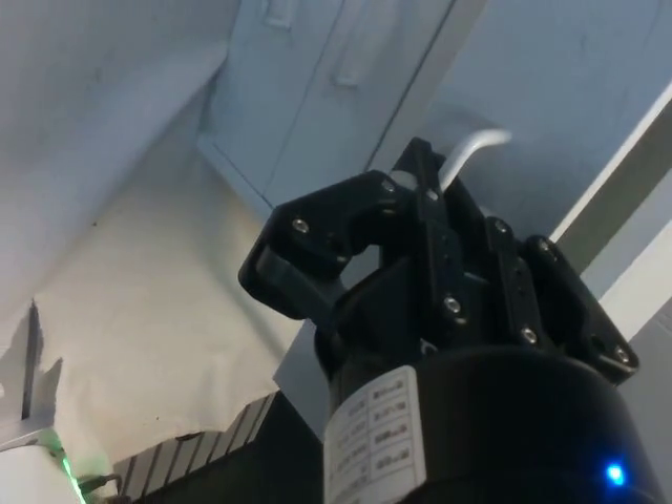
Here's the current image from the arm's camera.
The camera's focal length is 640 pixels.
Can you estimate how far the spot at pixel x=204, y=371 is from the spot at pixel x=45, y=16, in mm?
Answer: Approximately 551 mm.
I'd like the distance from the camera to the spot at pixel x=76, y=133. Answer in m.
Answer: Approximately 0.474 m.
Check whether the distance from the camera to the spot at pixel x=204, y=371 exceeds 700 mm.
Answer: Yes.
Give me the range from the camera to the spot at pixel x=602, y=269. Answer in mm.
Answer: Approximately 323 mm.
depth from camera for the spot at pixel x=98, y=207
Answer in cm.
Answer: Approximately 52.4 cm.
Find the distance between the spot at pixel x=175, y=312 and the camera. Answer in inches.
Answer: Approximately 28.7 in.
